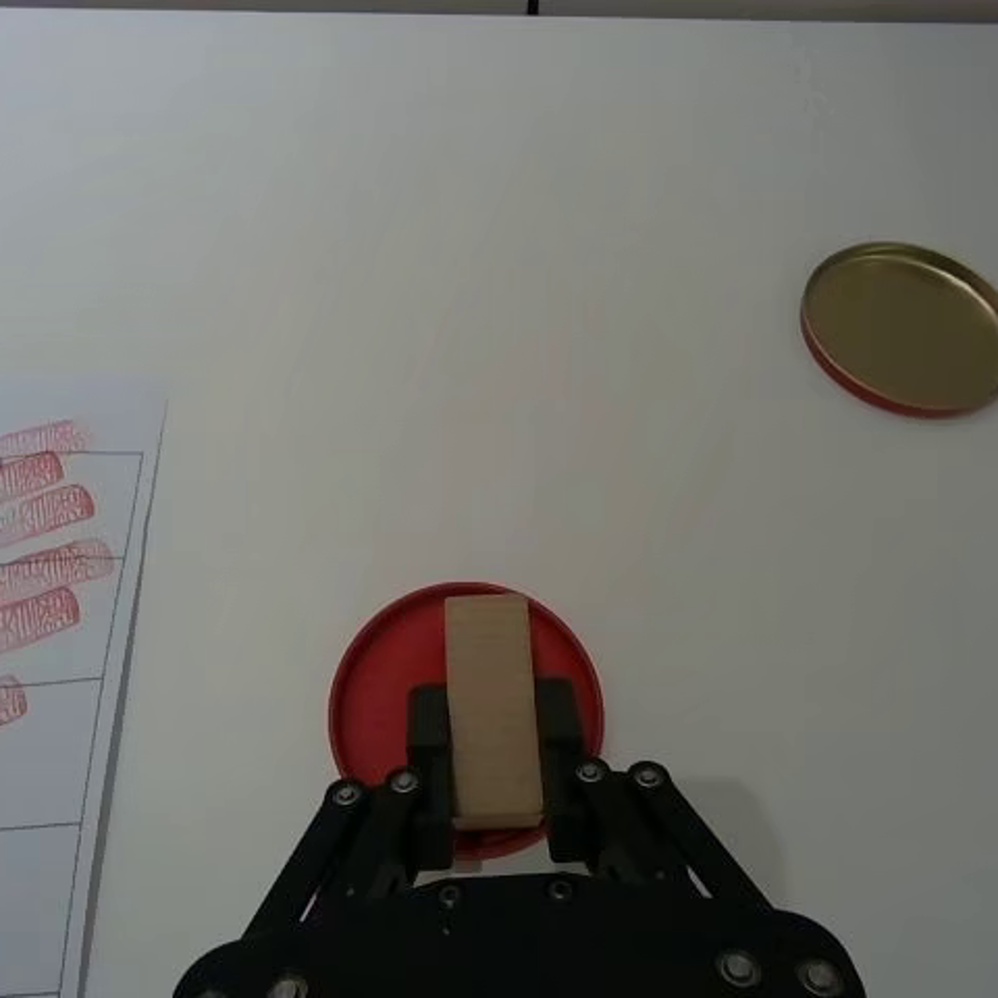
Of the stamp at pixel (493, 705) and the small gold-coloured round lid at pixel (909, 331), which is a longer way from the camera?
The small gold-coloured round lid.
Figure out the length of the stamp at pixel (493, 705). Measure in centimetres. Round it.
4 cm.
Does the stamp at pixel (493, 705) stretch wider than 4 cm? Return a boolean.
False
